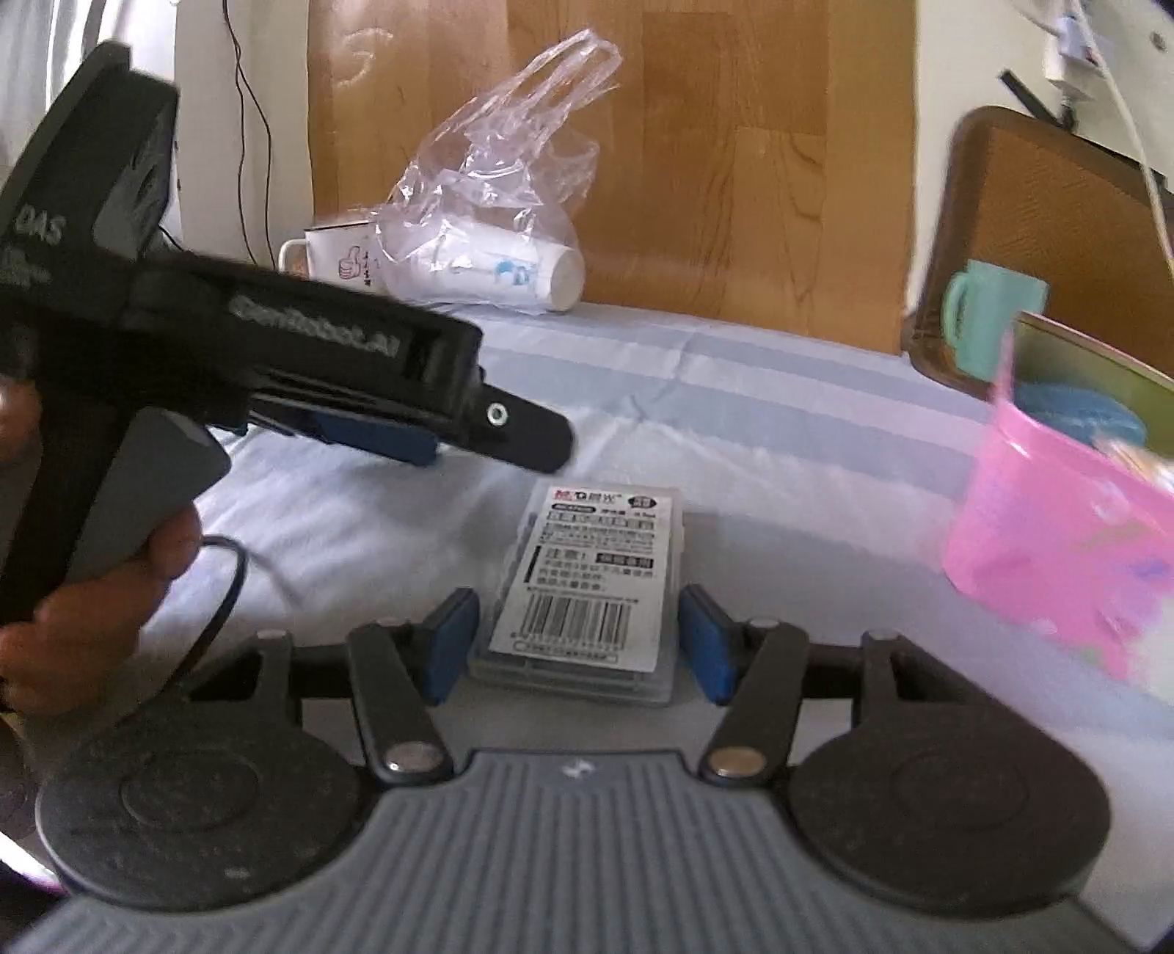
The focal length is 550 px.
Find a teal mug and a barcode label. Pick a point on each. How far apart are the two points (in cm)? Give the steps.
Teal mug: pixel (984, 299), depth ≈ 35.3 cm
Barcode label: pixel (569, 621), depth ≈ 14.6 cm
Difference in the image plane ≈ 39.8 cm
Depth difference = 35.3 - 14.6 = 20.7 cm
Total distance = sqrt(difference in the image plane^2 + depth difference^2) = sqrt(39.8^2 + 20.7^2) = 44.9 cm
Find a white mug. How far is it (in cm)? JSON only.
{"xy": [340, 256], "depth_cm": 49.1}
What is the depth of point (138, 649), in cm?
14.1
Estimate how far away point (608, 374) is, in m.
0.34
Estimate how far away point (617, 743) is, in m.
0.13
